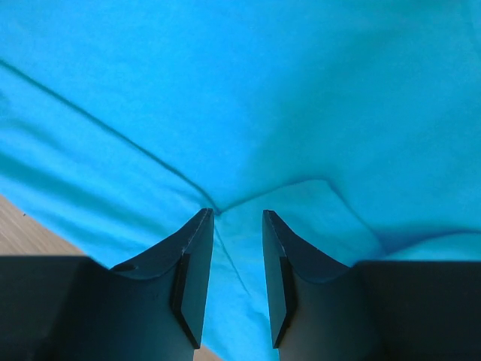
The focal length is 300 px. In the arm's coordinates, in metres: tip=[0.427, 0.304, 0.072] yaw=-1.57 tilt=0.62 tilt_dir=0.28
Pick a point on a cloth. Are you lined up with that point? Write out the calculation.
Cloth: pixel (328, 113)
Spot straight below the gripper: (253, 184)
Offset right in the image: about 0.045 m
Offset up in the image: about 0.049 m
Image right, in the arm's axes = (cos(yaw), sin(yaw)) = (cos(-1.57), sin(-1.57)) = (0.001, -1.000)
Image up, in the arm's axes = (-sin(yaw), cos(yaw)) = (1.000, 0.001)
Move = offset right * image right + offset up * image up = 0.045 * (0.001, -1.000) + 0.049 * (1.000, 0.001) = (0.049, -0.045) m
Target = tip + move = (0.427, 0.304) + (0.049, -0.045) = (0.476, 0.259) m
Distance to move = sqrt(0.049^2 + (-0.045)^2) = 0.067 m
Lined up (within 0.02 m)? 0.067 >= 0.02, so no
